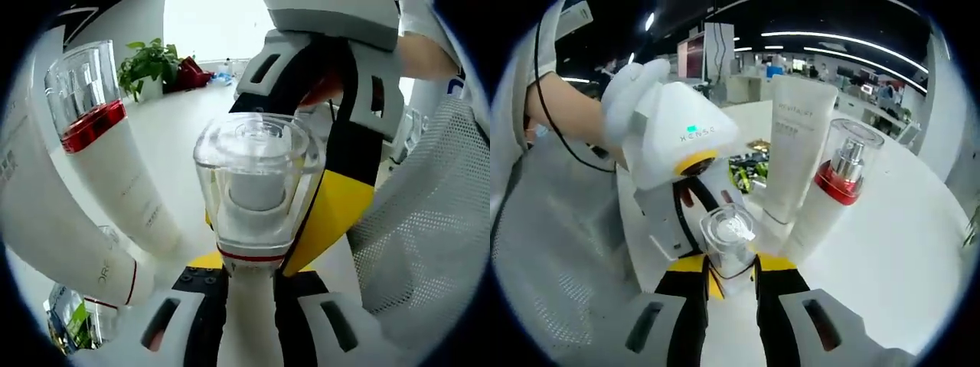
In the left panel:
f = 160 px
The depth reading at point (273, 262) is 63 millimeters.
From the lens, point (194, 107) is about 430 millimeters away.
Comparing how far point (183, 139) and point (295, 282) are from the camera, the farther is point (183, 139).
